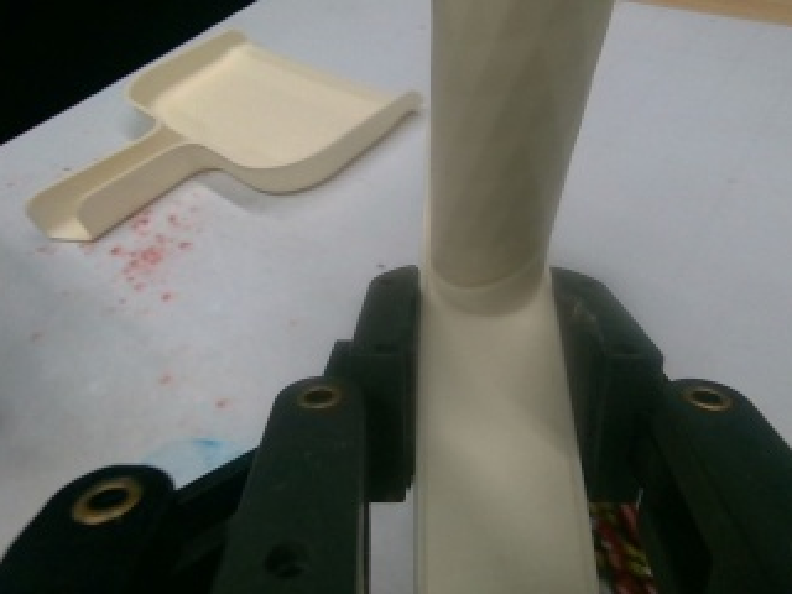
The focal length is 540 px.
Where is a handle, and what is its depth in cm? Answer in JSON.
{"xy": [85, 204], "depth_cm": 25.7}
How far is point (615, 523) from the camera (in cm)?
14.8
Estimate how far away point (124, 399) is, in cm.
20.6
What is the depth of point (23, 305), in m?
0.246
